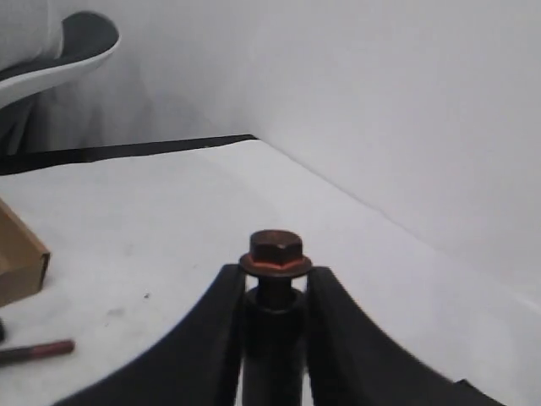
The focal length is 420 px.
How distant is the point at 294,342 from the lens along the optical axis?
0.351 feet

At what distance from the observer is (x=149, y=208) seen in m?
0.422

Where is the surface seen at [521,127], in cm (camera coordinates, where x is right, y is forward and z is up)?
(27.7, 46.6, 6.4)

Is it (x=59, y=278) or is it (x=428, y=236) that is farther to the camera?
(x=428, y=236)

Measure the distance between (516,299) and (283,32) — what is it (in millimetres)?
463

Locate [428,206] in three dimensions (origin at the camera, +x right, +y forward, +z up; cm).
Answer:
(20.4, 54.6, -2.8)

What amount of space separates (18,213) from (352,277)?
0.318m

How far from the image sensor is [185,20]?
723 mm

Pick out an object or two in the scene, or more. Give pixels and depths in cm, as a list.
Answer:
- rusty bolt (275, 250): 10.6 cm
- black sleeve (272, 307): 10.5 cm

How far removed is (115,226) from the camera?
0.388 m

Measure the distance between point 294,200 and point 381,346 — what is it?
0.438 metres

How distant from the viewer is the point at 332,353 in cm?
8.0

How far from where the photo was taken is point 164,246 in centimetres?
38.6

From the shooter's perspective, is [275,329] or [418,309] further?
[418,309]

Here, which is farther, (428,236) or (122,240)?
(428,236)

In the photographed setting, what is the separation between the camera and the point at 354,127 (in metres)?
0.582

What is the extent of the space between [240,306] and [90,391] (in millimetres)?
45

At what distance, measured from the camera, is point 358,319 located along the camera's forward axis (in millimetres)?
87
